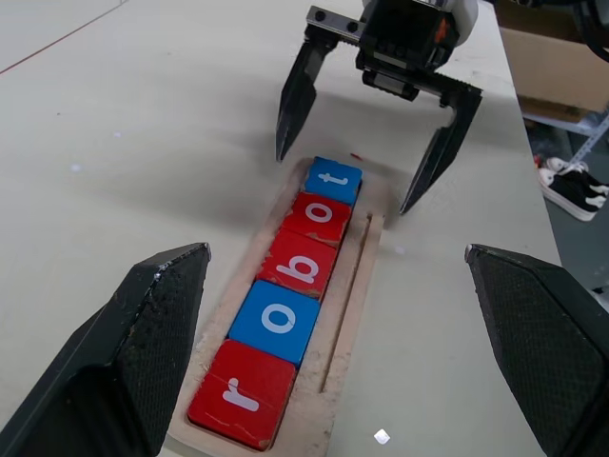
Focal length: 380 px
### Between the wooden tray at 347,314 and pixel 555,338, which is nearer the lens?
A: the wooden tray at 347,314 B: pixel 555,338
B

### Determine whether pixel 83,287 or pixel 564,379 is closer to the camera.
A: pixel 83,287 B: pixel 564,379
B

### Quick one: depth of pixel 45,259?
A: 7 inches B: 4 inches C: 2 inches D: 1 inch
A

